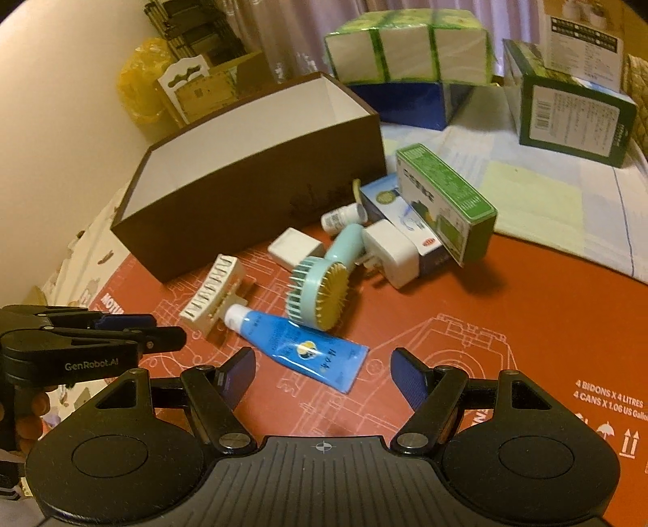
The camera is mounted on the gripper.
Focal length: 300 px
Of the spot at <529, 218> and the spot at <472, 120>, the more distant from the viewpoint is the spot at <472, 120>.
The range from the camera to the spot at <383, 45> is 0.341 m.
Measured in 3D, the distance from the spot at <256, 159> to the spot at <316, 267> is 0.138 m.
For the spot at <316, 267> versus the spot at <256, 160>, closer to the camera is the spot at <316, 267>.
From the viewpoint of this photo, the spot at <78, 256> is 1.157 m away.
